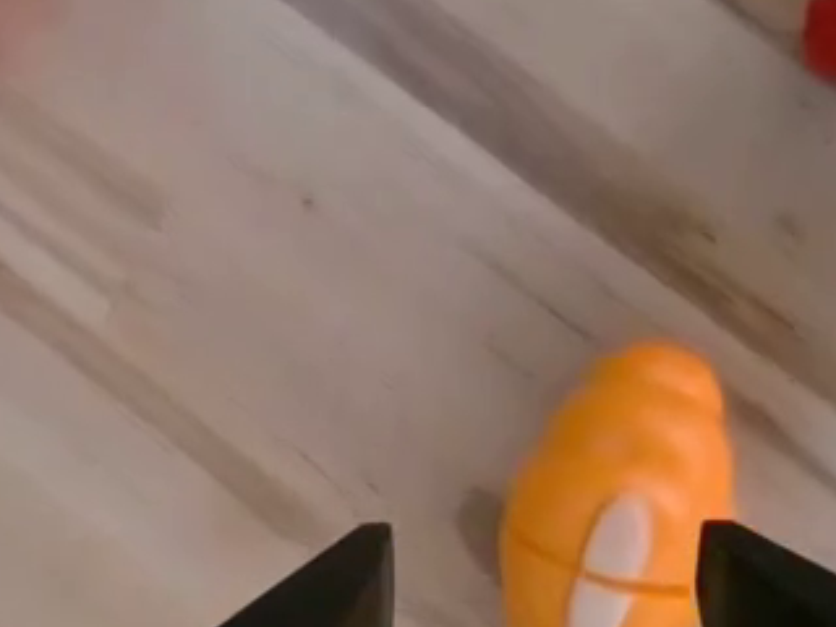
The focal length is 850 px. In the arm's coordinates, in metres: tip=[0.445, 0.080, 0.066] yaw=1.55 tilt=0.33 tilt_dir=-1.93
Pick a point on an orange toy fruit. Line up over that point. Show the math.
Orange toy fruit: pixel (625, 479)
Where the gripper would land: (611, 463)
Gap right in the image ≈ 0.003 m
Gap up in the image ≈ -0.003 m
Image right, in the arm's axes = (cos(yaw), sin(yaw)) = (cos(1.55), sin(1.55)) = (0.021, 1.000)
Image up, in the arm's axes = (-sin(yaw), cos(yaw)) = (-1.000, 0.021)
Move = gap right × image right + gap up × image up = 0.003 × (0.021, 1.000) + (-0.003) × (-1.000, 0.021) = (0.003, 0.003) m
New position = tip + move = (0.445, 0.080) + (0.003, 0.003) = (0.448, 0.083) m
Distance to move = √(0.003² + 0.003²) = 0.004 m
Lined up before the move (within 0.02 m)? 0.004 < 0.02, so yes
